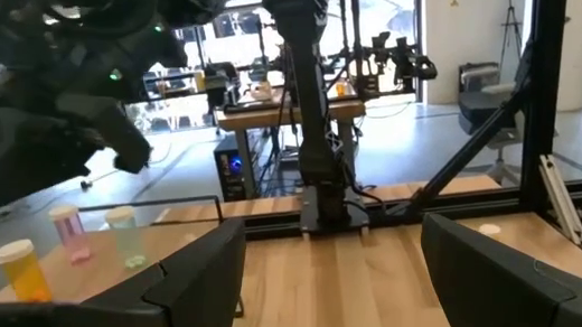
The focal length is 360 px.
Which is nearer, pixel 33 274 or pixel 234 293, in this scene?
pixel 234 293

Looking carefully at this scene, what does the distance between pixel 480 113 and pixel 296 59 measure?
217.7cm

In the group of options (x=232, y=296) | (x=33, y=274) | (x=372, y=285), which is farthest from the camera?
(x=372, y=285)

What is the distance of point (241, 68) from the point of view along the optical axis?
3.927 metres

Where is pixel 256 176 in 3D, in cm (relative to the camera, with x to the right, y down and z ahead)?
(-22.3, 8.5, 238.7)

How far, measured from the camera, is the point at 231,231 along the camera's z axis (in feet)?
0.306

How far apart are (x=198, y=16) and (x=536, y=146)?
589 mm

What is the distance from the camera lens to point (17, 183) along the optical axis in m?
0.230

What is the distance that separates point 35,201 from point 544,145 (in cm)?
396.9

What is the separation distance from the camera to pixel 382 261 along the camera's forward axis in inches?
22.54

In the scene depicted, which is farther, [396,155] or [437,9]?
[437,9]

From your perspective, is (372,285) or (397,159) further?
(397,159)

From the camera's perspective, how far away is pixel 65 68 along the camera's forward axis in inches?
9.71

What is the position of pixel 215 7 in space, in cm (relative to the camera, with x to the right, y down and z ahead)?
(-7.1, -14.8, 34.5)

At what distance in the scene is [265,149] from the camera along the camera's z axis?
3045mm

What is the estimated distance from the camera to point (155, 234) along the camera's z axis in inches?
17.11

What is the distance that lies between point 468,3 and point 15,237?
192.06 inches

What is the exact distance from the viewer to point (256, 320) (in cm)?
48.5

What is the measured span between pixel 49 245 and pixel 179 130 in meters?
2.353

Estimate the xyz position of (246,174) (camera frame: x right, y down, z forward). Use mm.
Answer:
(-254, 62, 2101)

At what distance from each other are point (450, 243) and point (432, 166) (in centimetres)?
300.7

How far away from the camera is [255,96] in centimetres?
232.0

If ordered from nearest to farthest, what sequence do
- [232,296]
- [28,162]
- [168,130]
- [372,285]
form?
1. [232,296]
2. [28,162]
3. [372,285]
4. [168,130]
